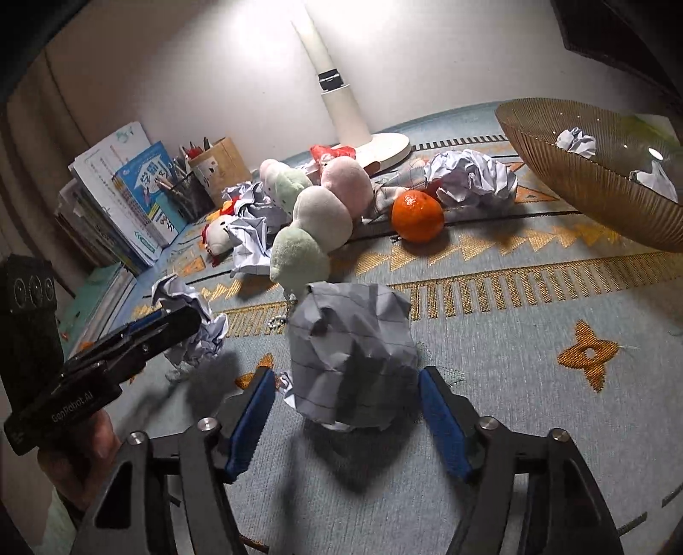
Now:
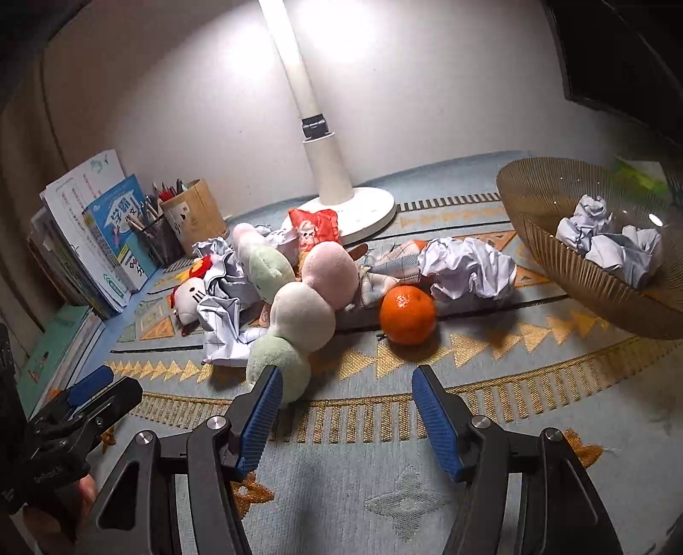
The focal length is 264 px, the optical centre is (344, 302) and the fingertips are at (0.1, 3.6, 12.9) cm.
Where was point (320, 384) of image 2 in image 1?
[339, 280]
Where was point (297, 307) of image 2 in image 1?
[316, 202]
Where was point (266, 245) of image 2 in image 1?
[290, 169]
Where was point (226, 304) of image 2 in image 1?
[254, 223]
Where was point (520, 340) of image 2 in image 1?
[526, 242]
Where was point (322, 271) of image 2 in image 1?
[339, 178]
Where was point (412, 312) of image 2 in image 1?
[419, 207]
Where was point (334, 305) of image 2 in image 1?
[351, 210]
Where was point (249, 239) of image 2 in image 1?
[274, 167]
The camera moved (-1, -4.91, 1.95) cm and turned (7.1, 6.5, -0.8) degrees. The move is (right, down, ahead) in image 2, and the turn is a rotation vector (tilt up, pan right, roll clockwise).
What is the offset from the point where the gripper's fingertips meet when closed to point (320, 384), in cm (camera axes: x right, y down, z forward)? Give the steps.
In image 1: (339, 280)
Lens distortion: small
Corrected for the turn = (339, 280) rotated by (-7.1, -6.5, 0.8) degrees = (309, 312)
Parallax in y = 312 - 384 = -72 px
Pixels from centre = 312 - 302 = 10 px
Depth = (focal length × move down - pixels from centre × move ahead) / parallax = (264 × (-4.91) - 10 × 1.95) / (-72) = (-1296.24 - 19.5) / (-72) = -1315.74 / (-72) = 18.3 cm
Right of the camera ≈ -1.7 cm
Down from the camera ≈ 5.9 cm
Offset = (right, down, depth) - fingertips = (-1.7, 5.9, 18.3) - (0.1, 3.6, 12.9) = (-1.8, 2.3, 5.4) cm
Would the fingertips close on that exact spot? no
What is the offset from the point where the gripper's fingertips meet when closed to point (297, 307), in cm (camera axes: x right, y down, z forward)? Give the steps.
In image 1: (316, 202)
Lens distortion: too large to triangulate
Depth by eye ≈ 15.3 cm
Right of the camera = (x - centre x) × depth / focal length = (297 - 344) × 15.3 / 264 = -2.7 cm
Down from the camera = (y - centre y) × depth / focal length = (307 - 302) × 15.3 / 264 = 0.3 cm
Offset = (right, down, depth) - fingertips = (-2.7, 0.3, 15.3) - (0.1, 3.6, 12.9) = (-2.8, -3.3, 2.4) cm
Would the fingertips close on that exact spot? no
